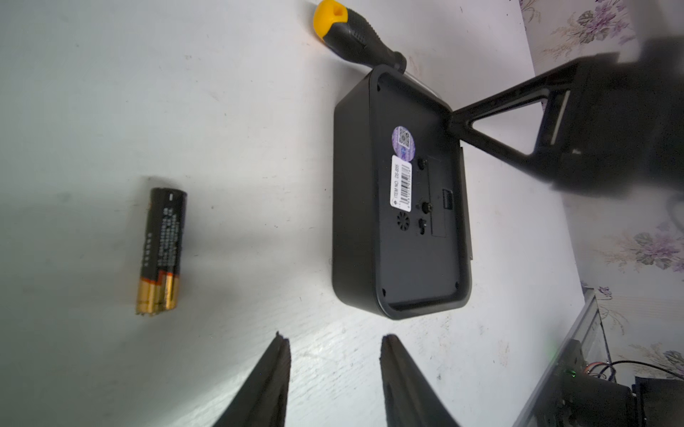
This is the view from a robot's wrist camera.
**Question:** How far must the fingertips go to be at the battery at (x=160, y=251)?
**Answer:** 0.081m

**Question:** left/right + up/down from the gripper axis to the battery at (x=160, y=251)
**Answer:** Left by 0.074m; up by 0.029m

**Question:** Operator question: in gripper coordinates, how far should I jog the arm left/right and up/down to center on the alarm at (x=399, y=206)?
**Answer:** Right by 0.039m; up by 0.022m

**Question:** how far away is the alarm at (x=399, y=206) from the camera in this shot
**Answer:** 0.150m

